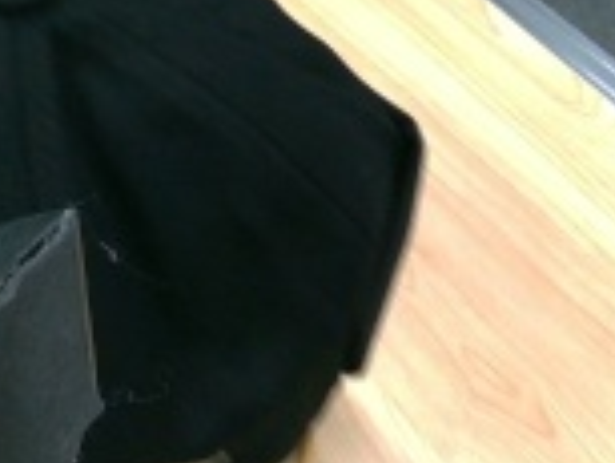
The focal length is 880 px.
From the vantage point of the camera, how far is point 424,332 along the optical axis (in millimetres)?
433

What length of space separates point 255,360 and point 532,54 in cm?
38.1

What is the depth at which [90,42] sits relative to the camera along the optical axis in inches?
7.31

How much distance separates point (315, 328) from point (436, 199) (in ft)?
0.856

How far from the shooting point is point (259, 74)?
0.209 metres

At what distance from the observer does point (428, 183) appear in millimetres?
480

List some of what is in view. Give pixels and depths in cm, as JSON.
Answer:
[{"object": "cap", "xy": [14, 146], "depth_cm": 18.0}]

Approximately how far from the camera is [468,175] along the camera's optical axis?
0.485m

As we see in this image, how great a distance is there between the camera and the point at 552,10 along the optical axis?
1.395 meters

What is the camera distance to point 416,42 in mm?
536

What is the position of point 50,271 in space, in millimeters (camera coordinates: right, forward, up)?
(-24, 86, -4)

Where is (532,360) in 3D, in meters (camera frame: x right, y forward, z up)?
(0.112, 0.427, -0.064)

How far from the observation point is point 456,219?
1.536 ft

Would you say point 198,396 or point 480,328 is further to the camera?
point 480,328

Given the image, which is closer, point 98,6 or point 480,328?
point 98,6

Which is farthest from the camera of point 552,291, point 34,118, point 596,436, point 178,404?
point 552,291

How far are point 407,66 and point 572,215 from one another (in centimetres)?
13.5

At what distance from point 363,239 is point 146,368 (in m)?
0.066
